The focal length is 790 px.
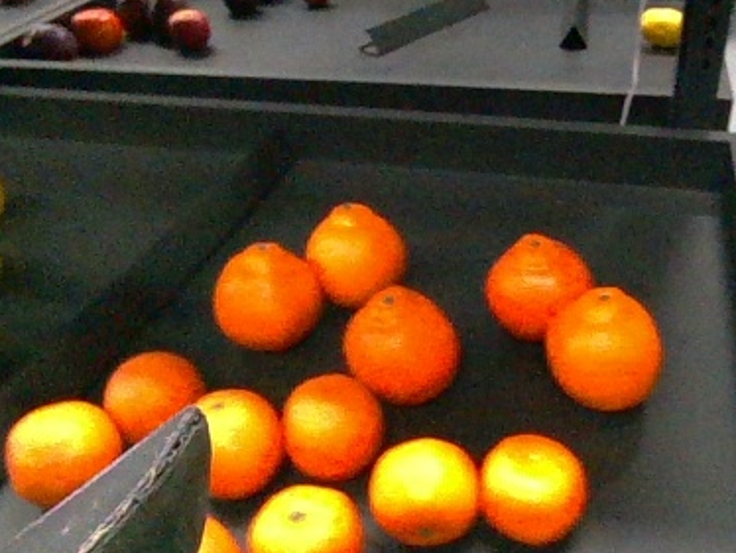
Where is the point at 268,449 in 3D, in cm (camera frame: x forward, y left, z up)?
(57.4, 6.9, -12.4)

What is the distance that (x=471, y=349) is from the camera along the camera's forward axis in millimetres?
700

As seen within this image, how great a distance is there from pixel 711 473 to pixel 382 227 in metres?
0.37

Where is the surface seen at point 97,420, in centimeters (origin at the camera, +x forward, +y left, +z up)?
(59.3, 19.3, -10.3)

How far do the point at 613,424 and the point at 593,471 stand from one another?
54 millimetres

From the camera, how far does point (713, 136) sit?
847 millimetres

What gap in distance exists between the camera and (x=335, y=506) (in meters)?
0.51

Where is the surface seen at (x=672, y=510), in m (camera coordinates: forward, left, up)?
(0.529, -0.213, -0.165)

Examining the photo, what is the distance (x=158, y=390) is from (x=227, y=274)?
147 millimetres

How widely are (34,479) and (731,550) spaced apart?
1.540 ft

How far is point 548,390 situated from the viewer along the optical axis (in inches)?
25.27

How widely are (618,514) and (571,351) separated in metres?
0.13

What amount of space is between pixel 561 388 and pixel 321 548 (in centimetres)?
25.2

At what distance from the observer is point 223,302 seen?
2.331 ft

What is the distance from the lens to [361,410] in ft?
1.94

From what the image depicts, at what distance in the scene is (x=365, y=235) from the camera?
0.75 meters

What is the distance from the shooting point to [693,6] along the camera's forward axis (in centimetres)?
88.6

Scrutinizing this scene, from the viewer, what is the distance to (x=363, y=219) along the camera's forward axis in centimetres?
76.6
